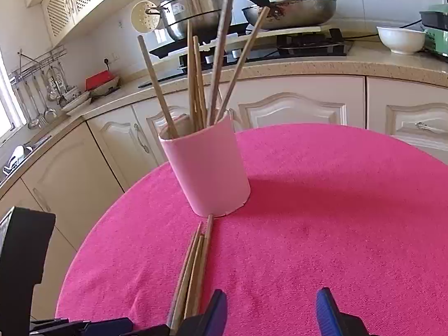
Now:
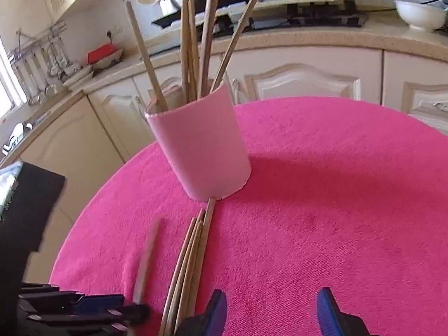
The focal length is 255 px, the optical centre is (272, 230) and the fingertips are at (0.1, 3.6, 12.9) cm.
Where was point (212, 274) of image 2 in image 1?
[215, 279]
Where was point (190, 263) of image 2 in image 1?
[194, 271]
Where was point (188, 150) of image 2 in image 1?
[196, 171]
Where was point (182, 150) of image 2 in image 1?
[191, 172]
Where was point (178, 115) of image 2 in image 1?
[188, 141]
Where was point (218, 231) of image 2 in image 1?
[222, 242]
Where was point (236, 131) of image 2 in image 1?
[237, 156]
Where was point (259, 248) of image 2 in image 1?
[261, 254]
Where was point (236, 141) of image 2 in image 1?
[237, 164]
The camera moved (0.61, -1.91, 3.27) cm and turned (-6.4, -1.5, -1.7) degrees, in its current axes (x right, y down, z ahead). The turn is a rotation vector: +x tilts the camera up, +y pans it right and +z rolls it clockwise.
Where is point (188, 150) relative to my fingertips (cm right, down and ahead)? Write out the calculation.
Match in image 1: (196, 171)
Lens distortion: too large to triangulate
Depth by eye ≈ 20.4 cm
Right of the camera ≈ -7.3 cm
Down from the camera ≈ -6.9 cm
From the fingertips = (right, down, depth) − fingertips = (-7.3, -6.9, 20.4) − (0.1, 3.6, 12.9) = (-7.4, -10.5, 7.5) cm
Between the fingers? no
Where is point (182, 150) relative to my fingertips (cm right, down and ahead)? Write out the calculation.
Match in image 1: (191, 172)
Lens distortion: too large to triangulate
Depth by eye ≈ 20.3 cm
Right of the camera ≈ -7.7 cm
Down from the camera ≈ -6.9 cm
From the fingertips = (right, down, depth) − fingertips = (-7.7, -6.9, 20.3) − (0.1, 3.6, 12.9) = (-7.8, -10.5, 7.4) cm
Between the fingers? no
